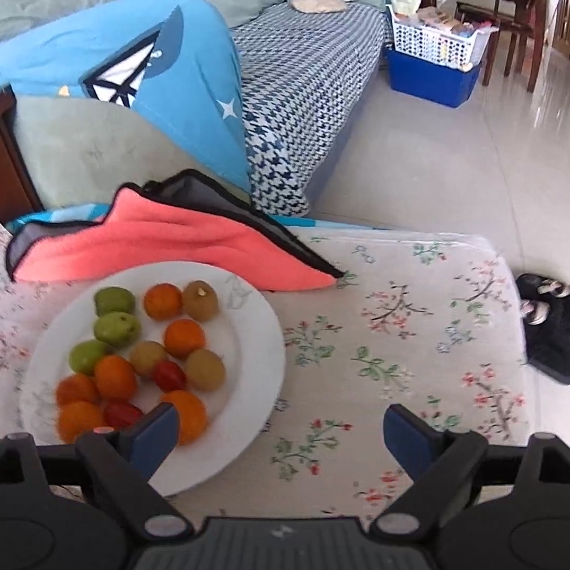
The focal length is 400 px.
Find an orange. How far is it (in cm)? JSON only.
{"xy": [191, 417], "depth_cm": 22.3}
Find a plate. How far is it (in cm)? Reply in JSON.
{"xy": [255, 332], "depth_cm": 28.2}
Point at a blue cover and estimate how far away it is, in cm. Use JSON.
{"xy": [159, 82], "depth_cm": 31.3}
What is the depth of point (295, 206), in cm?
56.7
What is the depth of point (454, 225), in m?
0.894
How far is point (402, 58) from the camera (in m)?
1.345
